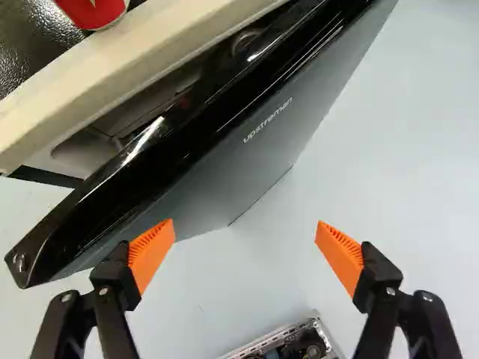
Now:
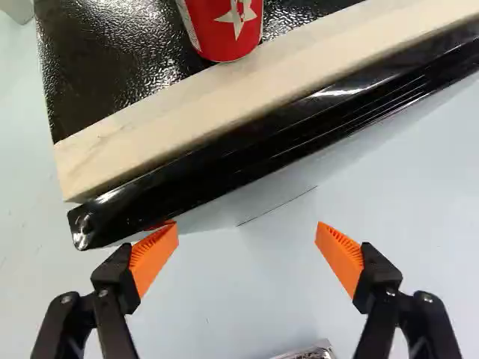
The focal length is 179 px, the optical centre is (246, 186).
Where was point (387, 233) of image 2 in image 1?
[365, 203]
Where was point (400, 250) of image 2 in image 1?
[379, 217]
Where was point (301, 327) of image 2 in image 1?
[291, 302]
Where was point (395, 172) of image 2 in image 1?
[367, 143]
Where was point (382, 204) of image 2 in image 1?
[358, 175]
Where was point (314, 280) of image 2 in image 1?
[299, 255]
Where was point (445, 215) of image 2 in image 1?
[420, 179]
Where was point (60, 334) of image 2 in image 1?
on the gripper
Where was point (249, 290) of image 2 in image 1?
[238, 273]
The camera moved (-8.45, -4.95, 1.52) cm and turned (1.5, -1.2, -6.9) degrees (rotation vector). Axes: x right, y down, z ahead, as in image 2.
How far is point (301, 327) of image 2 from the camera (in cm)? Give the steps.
Same point in image 1: (291, 302)
Lens distortion: small
With the camera's turn undone = (291, 302) rotated by (-1.5, 1.2, 6.9) degrees = (281, 314)
Shift in x = 281 - 301 = -20 px
Pixels from centre = 281 - 246 = 35 px
Depth = (focal length · move right - pixels from centre · move ahead) / shift = (179 · (-8.45) - 35 · 1.52) / (-20) = (-1512.55 - 53.2) / (-20) = -1565.75 / (-20) = 78.3 cm
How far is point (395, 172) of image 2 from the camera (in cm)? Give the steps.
Same point in image 1: (367, 143)
Lens distortion: small
With the camera's turn undone = (367, 143) rotated by (-1.5, 1.2, 6.9) degrees = (376, 162)
Shift in x = 376 - 395 = -19 px
Pixels from centre = 376 - 246 = 130 px
Depth = (focal length · move right - pixels from centre · move ahead) / shift = (179 · (-8.45) - 130 · 1.52) / (-19) = (-1512.55 - 197.6) / (-19) = -1710.15 / (-19) = 90.0 cm
